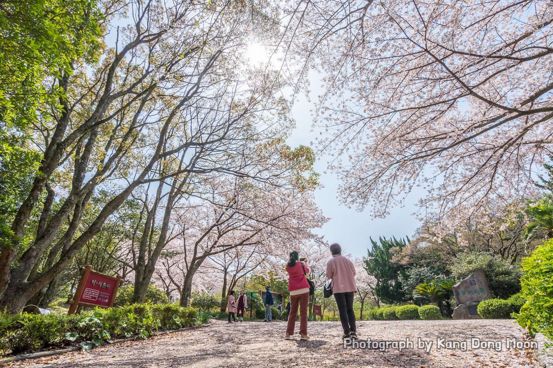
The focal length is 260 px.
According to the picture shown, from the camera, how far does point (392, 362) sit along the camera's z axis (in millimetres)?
3037

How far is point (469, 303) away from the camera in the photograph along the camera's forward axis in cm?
1162

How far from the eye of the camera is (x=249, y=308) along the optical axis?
739 inches

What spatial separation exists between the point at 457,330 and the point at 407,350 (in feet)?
9.13

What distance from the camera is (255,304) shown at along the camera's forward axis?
18.8 metres

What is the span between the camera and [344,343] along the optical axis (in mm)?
4098

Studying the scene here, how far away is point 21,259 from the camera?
507 centimetres

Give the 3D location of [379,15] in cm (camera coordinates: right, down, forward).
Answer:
(188, -307, 479)

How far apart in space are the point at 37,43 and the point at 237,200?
27.0ft

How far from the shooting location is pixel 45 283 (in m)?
5.32

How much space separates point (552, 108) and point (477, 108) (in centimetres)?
376

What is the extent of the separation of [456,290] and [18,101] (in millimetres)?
16278

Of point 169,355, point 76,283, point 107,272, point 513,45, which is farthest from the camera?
point 76,283

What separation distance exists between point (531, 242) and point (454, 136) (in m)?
13.9

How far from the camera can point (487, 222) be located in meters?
8.97

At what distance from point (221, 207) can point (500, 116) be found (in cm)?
918

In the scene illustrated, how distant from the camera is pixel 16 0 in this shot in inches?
145

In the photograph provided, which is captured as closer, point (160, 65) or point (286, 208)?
point (160, 65)

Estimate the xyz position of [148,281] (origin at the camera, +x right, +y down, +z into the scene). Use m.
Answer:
(-4.39, 3.35, 9.05)

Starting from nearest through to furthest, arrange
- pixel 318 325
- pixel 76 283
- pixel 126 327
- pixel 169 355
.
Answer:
pixel 169 355 < pixel 126 327 < pixel 318 325 < pixel 76 283

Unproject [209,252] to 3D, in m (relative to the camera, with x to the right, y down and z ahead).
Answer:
(-3.07, 3.17, 12.12)

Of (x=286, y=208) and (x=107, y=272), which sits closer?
(x=286, y=208)

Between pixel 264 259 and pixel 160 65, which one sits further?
pixel 264 259
